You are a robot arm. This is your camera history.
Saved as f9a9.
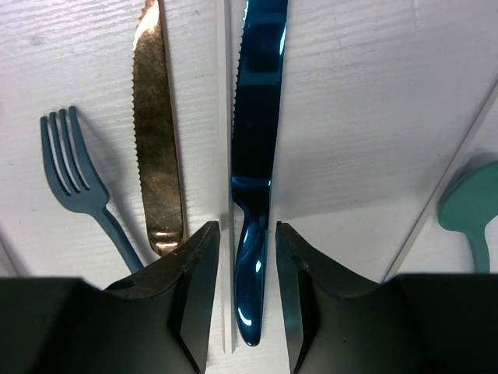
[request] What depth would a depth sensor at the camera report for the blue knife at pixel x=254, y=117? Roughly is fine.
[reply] About 13 centimetres
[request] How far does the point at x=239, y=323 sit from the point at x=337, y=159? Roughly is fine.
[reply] About 11 centimetres
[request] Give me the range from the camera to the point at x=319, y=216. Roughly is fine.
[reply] About 16 centimetres
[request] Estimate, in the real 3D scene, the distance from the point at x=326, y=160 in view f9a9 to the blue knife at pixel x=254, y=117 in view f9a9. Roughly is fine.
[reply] About 4 centimetres
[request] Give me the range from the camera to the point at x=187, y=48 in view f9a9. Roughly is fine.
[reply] About 12 centimetres
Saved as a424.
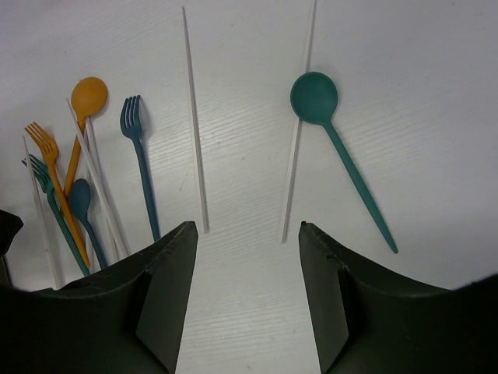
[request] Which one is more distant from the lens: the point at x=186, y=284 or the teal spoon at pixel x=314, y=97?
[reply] The teal spoon at pixel x=314, y=97
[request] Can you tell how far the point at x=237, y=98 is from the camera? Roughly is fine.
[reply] About 30 centimetres
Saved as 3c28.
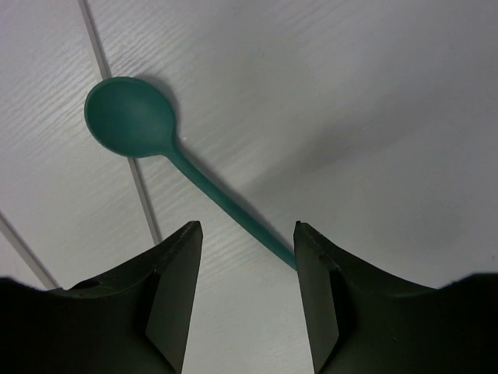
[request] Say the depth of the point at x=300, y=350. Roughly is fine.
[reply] About 23 centimetres
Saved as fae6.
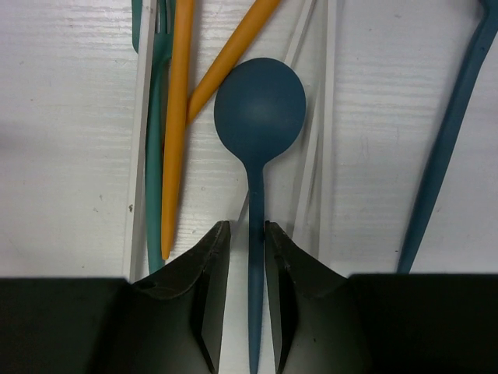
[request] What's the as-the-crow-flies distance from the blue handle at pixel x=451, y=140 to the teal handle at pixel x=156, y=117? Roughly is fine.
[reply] About 14 centimetres
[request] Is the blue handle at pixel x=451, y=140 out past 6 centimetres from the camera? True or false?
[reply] True
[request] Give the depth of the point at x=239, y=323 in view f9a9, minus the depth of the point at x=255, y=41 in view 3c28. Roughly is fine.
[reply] 4 centimetres
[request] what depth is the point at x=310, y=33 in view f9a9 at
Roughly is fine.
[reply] About 12 centimetres
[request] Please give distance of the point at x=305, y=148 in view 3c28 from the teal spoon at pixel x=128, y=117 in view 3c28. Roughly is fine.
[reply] About 9 centimetres
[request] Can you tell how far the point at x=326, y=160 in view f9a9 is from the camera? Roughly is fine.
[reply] About 14 centimetres
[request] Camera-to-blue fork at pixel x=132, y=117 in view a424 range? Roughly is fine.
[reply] About 32 centimetres
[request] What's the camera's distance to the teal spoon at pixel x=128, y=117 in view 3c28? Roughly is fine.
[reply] About 15 centimetres
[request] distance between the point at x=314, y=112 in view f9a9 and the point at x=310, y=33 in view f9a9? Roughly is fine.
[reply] About 3 centimetres
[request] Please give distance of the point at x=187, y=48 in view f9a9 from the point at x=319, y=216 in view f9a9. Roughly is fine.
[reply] About 10 centimetres
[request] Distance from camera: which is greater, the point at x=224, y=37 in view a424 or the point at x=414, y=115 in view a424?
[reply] The point at x=224, y=37 in view a424
